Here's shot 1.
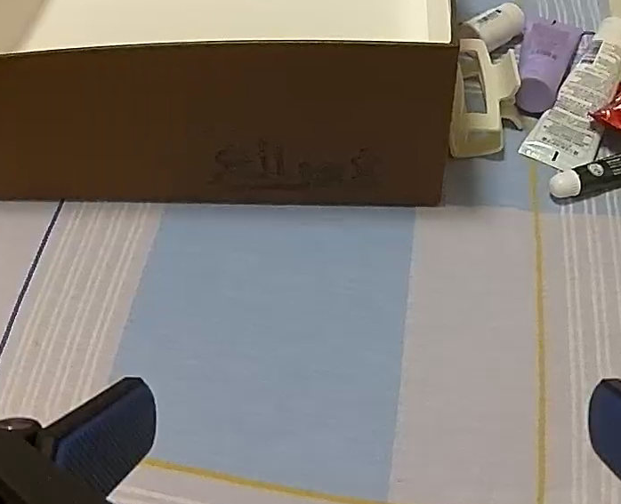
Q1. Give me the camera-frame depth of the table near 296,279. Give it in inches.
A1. 14.1 inches

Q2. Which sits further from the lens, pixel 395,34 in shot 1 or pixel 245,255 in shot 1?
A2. pixel 395,34 in shot 1

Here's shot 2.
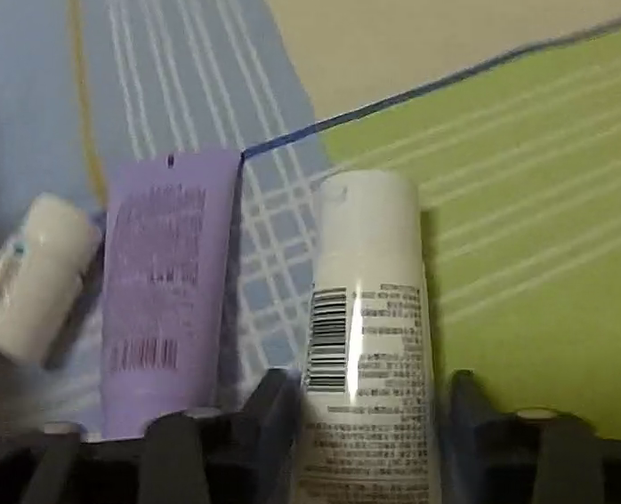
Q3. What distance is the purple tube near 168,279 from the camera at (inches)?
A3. 7.0 inches

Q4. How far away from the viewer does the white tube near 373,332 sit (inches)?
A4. 5.6 inches

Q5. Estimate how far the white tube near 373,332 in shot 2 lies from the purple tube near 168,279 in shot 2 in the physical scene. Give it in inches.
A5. 2.5 inches

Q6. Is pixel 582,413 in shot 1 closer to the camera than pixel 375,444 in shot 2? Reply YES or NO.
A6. NO

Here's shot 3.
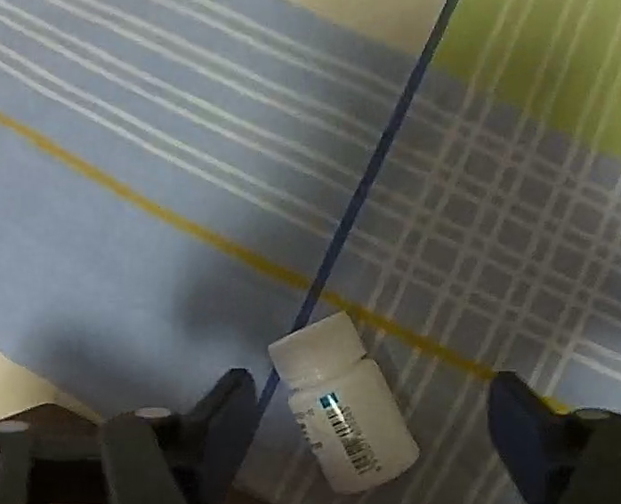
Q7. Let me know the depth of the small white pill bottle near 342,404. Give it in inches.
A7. 6.6 inches

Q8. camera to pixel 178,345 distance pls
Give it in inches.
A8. 7.7 inches

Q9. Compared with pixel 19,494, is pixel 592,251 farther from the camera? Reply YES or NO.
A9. YES

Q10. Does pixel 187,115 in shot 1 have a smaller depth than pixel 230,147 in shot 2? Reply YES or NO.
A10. NO

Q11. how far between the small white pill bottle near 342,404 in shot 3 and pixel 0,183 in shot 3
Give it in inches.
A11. 5.3 inches

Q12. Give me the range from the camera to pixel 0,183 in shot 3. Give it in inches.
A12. 8.1 inches

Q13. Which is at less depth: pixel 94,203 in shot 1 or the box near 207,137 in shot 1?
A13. the box near 207,137 in shot 1

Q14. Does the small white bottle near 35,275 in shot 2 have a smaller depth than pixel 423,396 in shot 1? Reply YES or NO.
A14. YES

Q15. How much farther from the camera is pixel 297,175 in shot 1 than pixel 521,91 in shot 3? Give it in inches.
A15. 7.1 inches

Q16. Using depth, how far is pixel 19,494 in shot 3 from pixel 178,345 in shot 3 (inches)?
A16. 4.7 inches

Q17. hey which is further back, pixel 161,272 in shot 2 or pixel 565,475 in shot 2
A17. pixel 161,272 in shot 2

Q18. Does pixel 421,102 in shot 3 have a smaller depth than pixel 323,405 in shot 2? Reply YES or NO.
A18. NO

